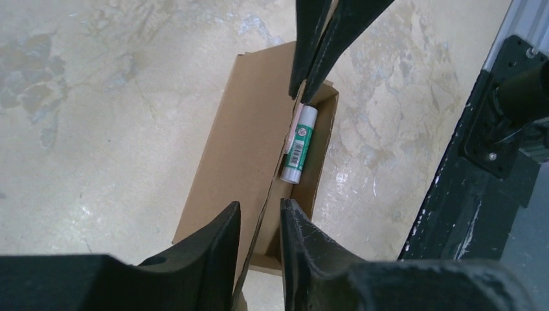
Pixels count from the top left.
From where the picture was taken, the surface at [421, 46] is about 14.2in away.
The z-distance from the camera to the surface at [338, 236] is 11.9in.
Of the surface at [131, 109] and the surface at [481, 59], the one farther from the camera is the surface at [481, 59].
